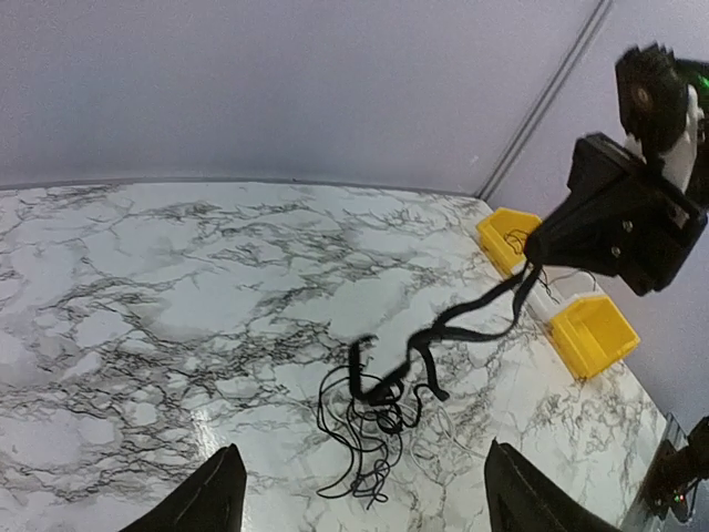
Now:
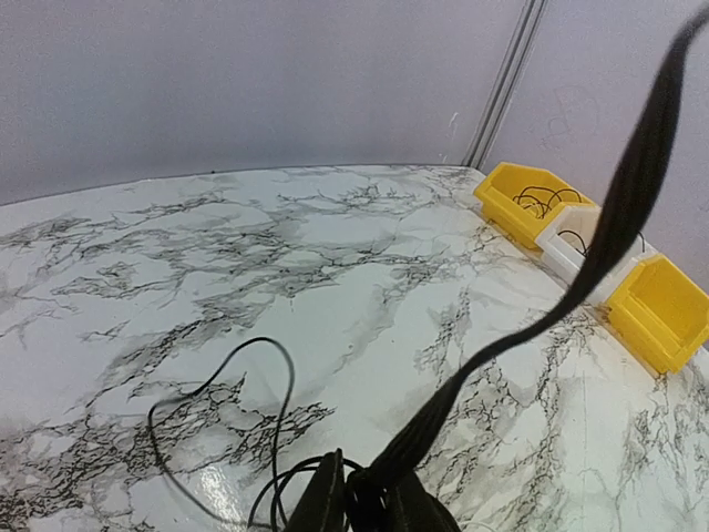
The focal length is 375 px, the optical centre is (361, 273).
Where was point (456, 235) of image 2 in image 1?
[456, 256]
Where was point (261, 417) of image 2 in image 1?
[339, 342]
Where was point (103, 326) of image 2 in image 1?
[248, 282]
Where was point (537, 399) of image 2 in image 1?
[485, 366]
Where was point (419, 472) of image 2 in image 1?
[413, 384]
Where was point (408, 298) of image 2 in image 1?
[419, 293]
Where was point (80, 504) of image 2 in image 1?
[246, 374]
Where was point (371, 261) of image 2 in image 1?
[400, 266]
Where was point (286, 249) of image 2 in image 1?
[350, 251]
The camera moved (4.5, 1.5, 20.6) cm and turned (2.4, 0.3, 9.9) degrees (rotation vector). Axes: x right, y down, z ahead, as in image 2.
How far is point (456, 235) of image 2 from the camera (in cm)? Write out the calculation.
Match in image 1: (456, 256)
Lens distortion: small
Without the rotation = (456, 256) rotated by (-2.4, -0.3, -9.9) degrees = (451, 256)
Parallax in y = 256 − 235 = 21 px
Pixels from centre = 256 − 273 = -17 px
Depth = (focal length × move down − pixels from centre × move ahead) / parallax = (375 × 1.5 − (-17) × 20.6) / 21 = (562.5 − (-350.2)) / 21 = 912.7 / 21 = 43.5 cm
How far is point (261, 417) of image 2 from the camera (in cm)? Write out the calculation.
Match in image 1: (339, 342)
Lens distortion: too large to triangulate
Depth by eye ≈ 19.6 cm
